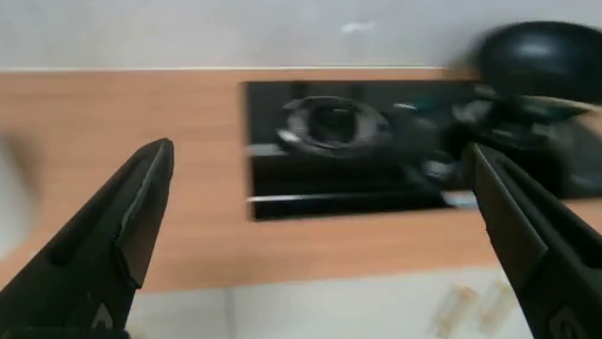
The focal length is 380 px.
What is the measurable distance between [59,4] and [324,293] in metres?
0.789

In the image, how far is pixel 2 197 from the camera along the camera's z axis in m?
0.466

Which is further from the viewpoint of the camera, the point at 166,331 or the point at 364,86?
the point at 364,86

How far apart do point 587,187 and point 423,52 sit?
498mm

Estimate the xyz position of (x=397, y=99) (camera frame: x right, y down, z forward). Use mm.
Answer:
(212, -156, 853)

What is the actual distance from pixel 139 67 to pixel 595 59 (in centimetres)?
95.4

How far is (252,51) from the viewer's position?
90.6 centimetres

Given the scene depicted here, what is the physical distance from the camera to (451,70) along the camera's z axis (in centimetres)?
100.0

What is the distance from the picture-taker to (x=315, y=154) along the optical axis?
0.687m

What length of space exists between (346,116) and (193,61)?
16.27 inches

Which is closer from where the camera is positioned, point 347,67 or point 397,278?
point 397,278

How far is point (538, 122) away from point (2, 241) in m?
0.859

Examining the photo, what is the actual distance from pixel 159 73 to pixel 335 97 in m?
0.422

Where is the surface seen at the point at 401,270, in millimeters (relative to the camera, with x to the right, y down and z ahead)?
(135, 136, 522)

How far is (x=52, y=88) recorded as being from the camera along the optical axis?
80.6 centimetres

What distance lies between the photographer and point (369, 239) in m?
0.552

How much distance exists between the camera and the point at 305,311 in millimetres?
575

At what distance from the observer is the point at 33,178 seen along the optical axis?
0.593 metres

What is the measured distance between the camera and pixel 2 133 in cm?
67.1

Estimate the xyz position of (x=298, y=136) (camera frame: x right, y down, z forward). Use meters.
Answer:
(-0.005, -0.061, 0.721)

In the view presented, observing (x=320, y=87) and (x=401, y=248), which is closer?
(x=401, y=248)
